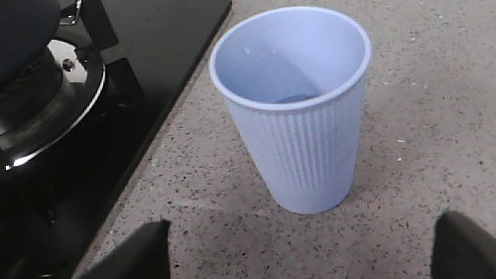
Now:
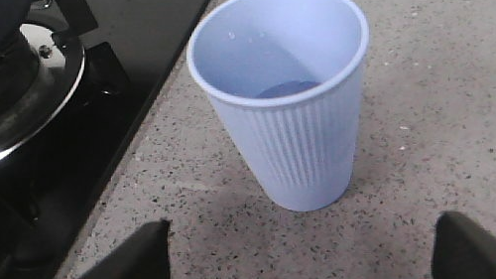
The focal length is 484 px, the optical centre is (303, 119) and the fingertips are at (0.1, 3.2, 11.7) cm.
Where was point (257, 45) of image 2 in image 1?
[270, 60]
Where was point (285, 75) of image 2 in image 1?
[294, 88]
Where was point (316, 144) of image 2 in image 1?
[322, 148]
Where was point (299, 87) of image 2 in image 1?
[307, 98]
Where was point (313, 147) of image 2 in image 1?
[319, 151]
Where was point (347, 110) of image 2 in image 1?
[351, 119]
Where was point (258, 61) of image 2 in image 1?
[270, 74]
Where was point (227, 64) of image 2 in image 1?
[244, 75]
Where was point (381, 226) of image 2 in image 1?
[378, 229]
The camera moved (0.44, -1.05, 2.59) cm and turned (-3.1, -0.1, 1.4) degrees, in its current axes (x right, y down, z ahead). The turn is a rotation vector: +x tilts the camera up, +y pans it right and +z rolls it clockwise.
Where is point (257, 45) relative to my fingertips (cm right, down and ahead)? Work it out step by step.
Match in image 1: (270, 60)
Lens distortion: small
Without the rotation = (270, 60) rotated by (3.1, 0.1, -1.4) degrees = (269, 34)
Parallax in x = 269 − 257 = 12 px
Pixels from centre = 269 − 303 = -34 px
Depth = (focal length × move right − pixels from centre × move ahead) / parallax = (484 × 0.44 − (-34) × 2.59) / 12 = (212.96 − (-88.06)) / 12 = 301.02 / 12 = 25.1 cm
Right of the camera = (x − centre x) × depth / focal length = (257 − 303) × 25.1 / 484 = -2.4 cm
Down from the camera = (y − centre y) × depth / focal length = (45 − 119) × 25.1 / 484 = -3.8 cm
Offset = (right, down, depth) − fingertips = (-2.4, -3.8, 25.1) − (0.1, 3.2, 11.7) = (-2.5, -7.0, 13.4) cm
Would the fingertips close on that exact spot? no
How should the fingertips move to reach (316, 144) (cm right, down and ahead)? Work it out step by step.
Match in image 1: (322, 148)
Lens distortion: small
Without the rotation = (322, 148) rotated by (3.1, 0.1, -1.4) degrees = (323, 121)
Parallax in y = 121 − 144 = -23 px
Pixels from centre = 121 − 119 = 2 px
Depth = (focal length × move down − pixels from centre × move ahead) / parallax = (484 × (-1.05) − 2 × 2.59) / (-23) = (-508.2 − 5.18) / (-23) = -513.38 / (-23) = 22.3 cm
Right of the camera = (x − centre x) × depth / focal length = (316 − 303) × 22.3 / 484 = 0.6 cm
Down from the camera = (y − centre y) × depth / focal length = (144 − 119) × 22.3 / 484 = 1.2 cm
Offset = (right, down, depth) − fingertips = (0.6, 1.2, 22.3) − (0.1, 3.2, 11.7) = (0.5, -2.0, 10.6) cm
Would the fingertips close on that exact spot? no
